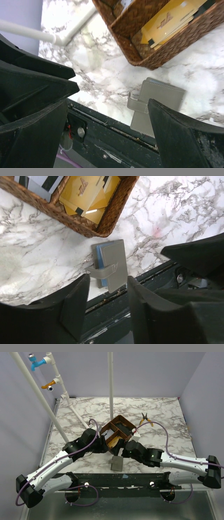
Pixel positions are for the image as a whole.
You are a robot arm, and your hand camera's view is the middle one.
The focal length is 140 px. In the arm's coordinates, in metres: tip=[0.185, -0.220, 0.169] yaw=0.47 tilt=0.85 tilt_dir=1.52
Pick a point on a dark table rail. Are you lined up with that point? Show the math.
Dark table rail: pixel (147, 280)
Spot straight below the gripper: (72, 260)
Gap right in the picture ≈ 0.212 m
Gap up in the picture ≈ -0.079 m
Picture right, in the arm's axes = (cos(yaw), sin(yaw)) = (cos(0.47), sin(0.47)) = (0.892, 0.453)
Picture up, in the arm's axes = (-sin(yaw), cos(yaw)) = (-0.453, 0.892)
Move = gap right × picture right + gap up × picture up = 0.212 × (0.892, 0.453) + (-0.079) × (-0.453, 0.892) = (0.225, 0.026) m
Goal = tip + move = (0.185, -0.220) + (0.225, 0.026) = (0.410, -0.194) m
Distance to move = √(0.225² + 0.026²) = 0.226 m
Lined up (within 0.02 m)? 0.226 ≥ 0.02, so no
